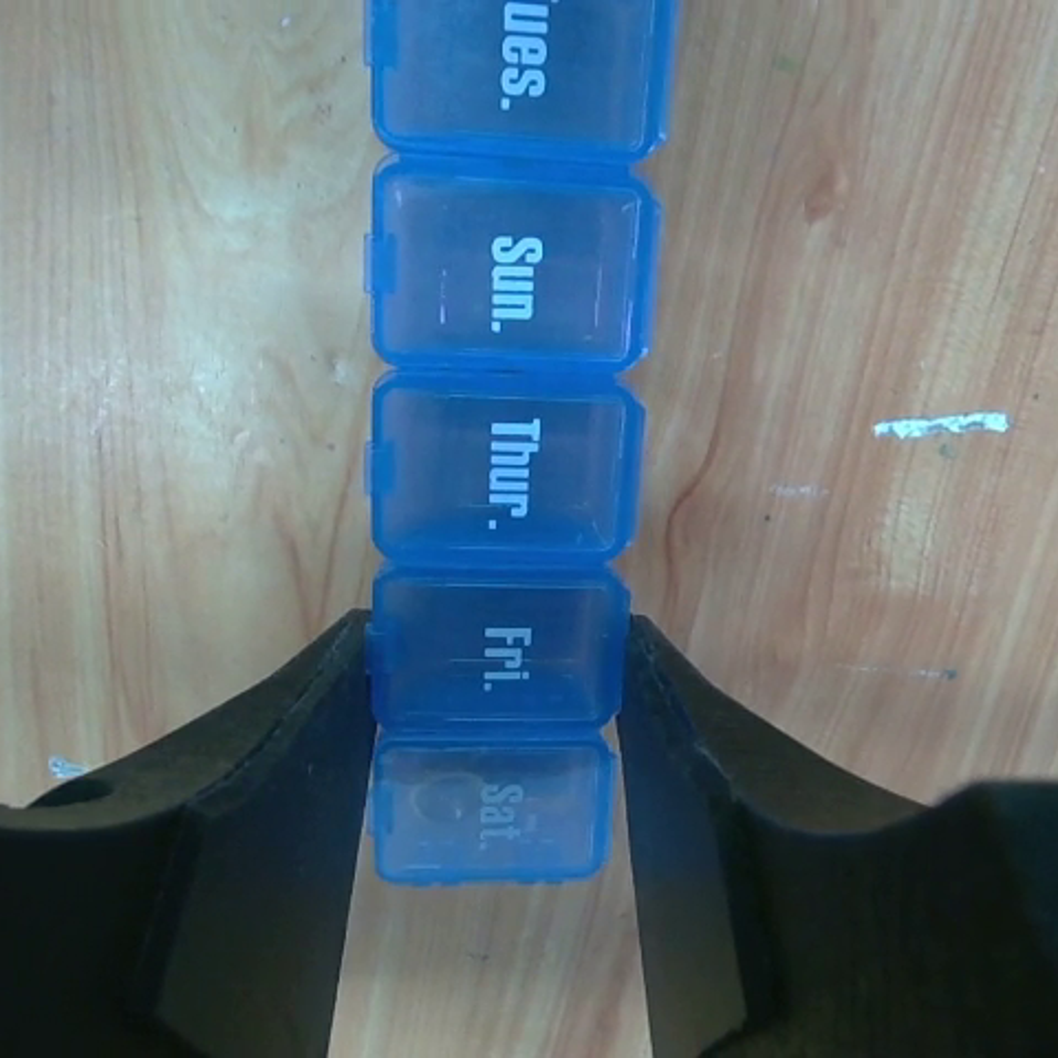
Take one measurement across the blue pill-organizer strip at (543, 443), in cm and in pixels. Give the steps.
True size: about 3.9 cm
Edges: (371, 443), (642, 443)
Size in the image = 642 - 371 = 271 px
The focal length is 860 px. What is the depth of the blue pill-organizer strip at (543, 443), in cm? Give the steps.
Depth = focal length * true size / size in the image = 860 * 3.9 / 271 = 12.4 cm
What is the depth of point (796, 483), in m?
0.155
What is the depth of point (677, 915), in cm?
8.6
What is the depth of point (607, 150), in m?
0.114
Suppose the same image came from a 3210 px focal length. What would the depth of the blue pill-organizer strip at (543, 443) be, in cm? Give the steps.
Depth = focal length * true size / size in the image = 3210 * 3.9 / 271 = 46.2 cm
